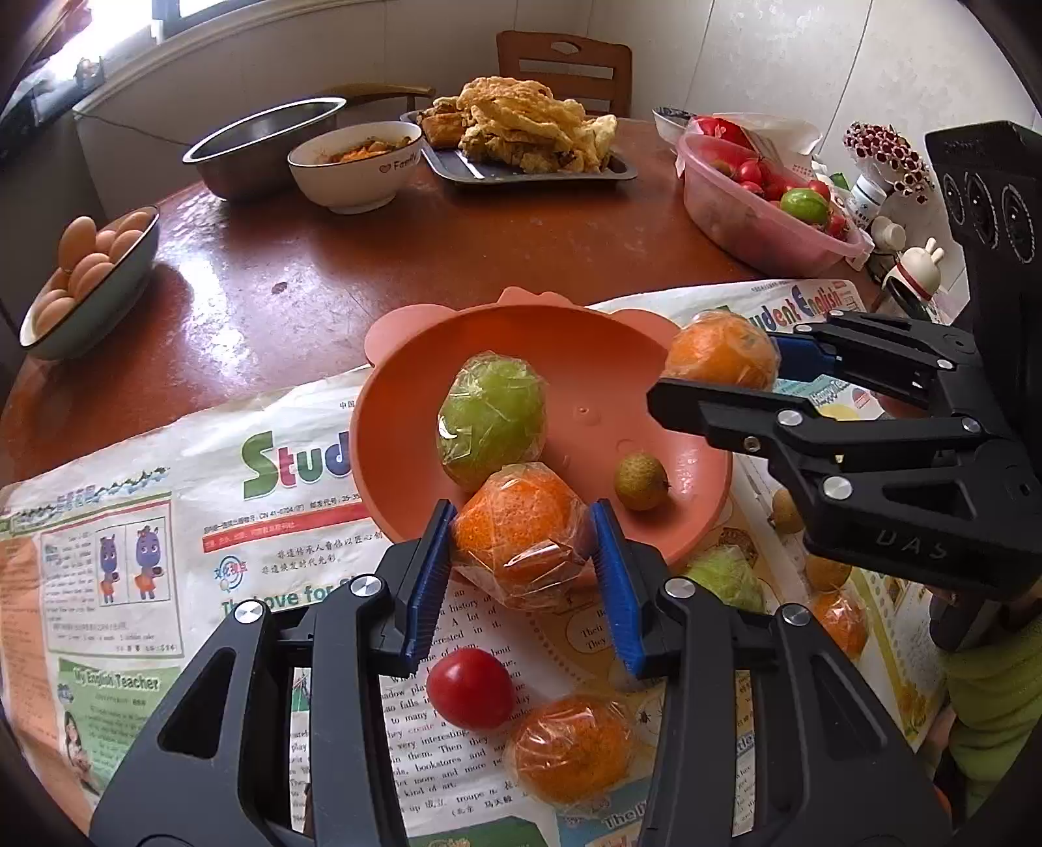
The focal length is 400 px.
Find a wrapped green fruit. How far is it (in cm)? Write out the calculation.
Pixel: (492, 421)
Opposite edges: (437, 420), (546, 425)
Apparent size = sqrt((546 - 437)^2 + (425 - 420)^2) = 109 px
Physical size: about 3.9 cm
Depth = focal length * physical size / apparent size = 400 * 3.9 / 109 = 14.3 cm
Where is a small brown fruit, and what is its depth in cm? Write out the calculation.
Pixel: (640, 481)
Opposite edges: (614, 491), (666, 473)
Apparent size = sqrt((666 - 614)^2 + (491 - 473)^2) = 55 px
Physical size: about 2.2 cm
Depth = focal length * physical size / apparent size = 400 * 2.2 / 55 = 16.0 cm
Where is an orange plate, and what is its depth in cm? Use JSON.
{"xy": [587, 352], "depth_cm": 19.5}
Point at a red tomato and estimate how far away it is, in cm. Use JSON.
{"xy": [471, 688], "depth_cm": 10.3}
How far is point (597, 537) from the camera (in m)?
0.10
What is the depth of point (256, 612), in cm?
6.2
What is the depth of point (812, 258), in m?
0.25
